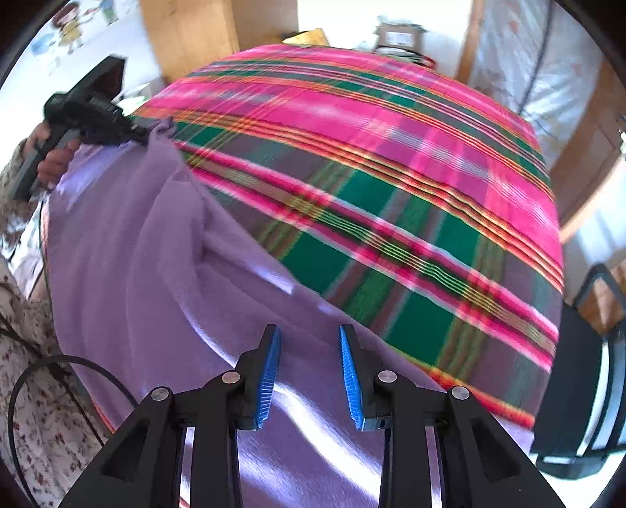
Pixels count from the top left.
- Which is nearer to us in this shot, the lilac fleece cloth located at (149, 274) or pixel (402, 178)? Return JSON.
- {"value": "lilac fleece cloth located at (149, 274)"}
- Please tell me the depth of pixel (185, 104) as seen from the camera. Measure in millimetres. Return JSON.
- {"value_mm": 294}
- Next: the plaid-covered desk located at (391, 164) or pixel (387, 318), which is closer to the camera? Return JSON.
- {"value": "pixel (387, 318)"}
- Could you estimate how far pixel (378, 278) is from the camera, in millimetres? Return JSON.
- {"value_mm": 146}
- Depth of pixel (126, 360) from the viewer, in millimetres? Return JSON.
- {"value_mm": 124}
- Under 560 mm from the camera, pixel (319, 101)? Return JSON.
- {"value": true}
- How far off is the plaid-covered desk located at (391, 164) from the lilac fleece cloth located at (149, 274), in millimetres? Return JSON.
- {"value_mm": 211}
